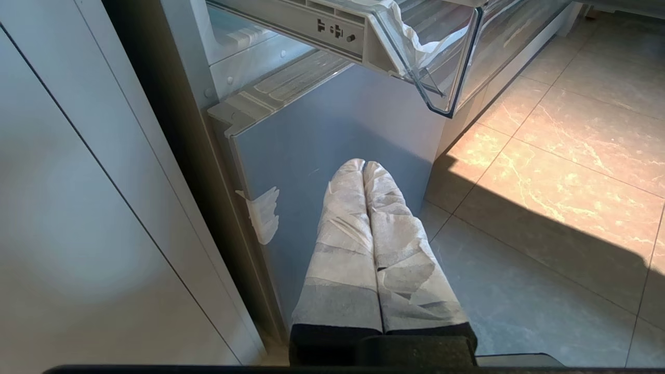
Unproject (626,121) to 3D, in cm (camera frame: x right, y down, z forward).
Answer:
(142.5, -33.6, 162.3)

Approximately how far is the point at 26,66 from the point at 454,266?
44.25 inches

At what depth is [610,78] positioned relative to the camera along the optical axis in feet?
6.14

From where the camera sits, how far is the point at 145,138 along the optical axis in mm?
337

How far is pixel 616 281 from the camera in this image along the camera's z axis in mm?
1072

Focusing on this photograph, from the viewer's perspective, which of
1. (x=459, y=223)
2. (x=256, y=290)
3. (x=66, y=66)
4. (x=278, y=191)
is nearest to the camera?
(x=66, y=66)

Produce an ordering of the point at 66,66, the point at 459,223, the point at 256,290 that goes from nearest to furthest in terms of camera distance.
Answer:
the point at 66,66 < the point at 256,290 < the point at 459,223

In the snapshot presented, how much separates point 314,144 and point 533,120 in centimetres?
158.3

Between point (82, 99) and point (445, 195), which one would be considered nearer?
point (82, 99)

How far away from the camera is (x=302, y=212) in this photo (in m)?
0.51

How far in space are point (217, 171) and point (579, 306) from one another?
1.14 meters

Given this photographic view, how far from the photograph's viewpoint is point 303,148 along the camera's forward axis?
0.43m

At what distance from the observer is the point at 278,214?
45.4 cm

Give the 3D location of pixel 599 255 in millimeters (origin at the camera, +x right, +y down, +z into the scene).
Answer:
(907, 217, 1135)

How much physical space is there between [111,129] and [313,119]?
0.21 m

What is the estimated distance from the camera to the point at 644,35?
2.22 m

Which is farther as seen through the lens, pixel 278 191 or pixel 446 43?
pixel 278 191

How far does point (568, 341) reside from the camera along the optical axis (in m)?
0.95

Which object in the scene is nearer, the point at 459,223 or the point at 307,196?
the point at 307,196

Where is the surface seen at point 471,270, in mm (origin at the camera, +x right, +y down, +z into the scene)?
(459, 258, 1105)

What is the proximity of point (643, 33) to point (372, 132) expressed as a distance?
276.9 cm

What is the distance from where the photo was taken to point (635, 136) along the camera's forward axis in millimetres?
1546

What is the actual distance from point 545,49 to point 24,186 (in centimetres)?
257.8
